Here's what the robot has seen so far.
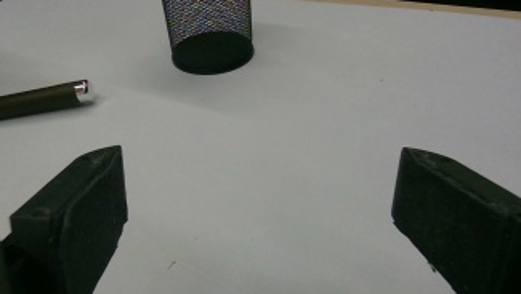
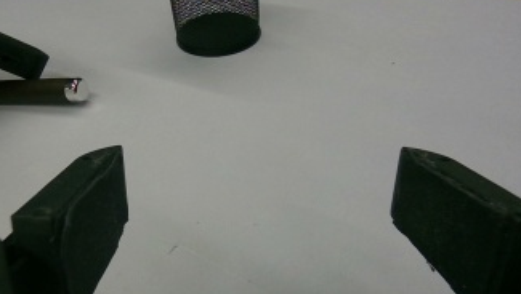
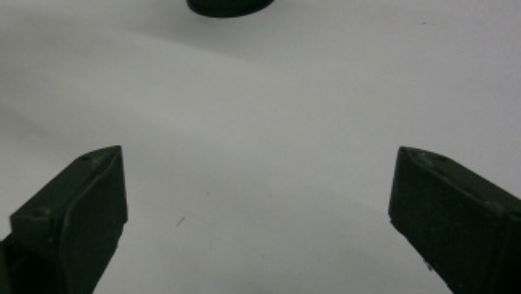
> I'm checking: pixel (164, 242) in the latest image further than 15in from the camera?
No
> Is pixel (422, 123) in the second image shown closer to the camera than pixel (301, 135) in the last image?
No
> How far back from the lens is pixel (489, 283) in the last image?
~2.8in
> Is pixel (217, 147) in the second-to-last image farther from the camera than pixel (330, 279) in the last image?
Yes
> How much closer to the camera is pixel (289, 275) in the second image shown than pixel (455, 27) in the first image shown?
8.2in
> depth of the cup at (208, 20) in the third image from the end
~11.4in
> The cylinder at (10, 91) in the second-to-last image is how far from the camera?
~10.3in
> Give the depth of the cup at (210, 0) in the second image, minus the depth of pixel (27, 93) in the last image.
1.7in
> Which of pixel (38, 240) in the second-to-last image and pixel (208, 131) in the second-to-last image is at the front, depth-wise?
Pixel (38, 240) in the second-to-last image
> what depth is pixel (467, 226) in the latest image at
~2.9in
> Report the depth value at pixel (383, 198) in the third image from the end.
~8.3in
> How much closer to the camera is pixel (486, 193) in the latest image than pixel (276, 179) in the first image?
5.9in
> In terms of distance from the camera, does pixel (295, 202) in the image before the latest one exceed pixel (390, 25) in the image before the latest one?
No
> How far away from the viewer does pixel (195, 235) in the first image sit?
~7.6in
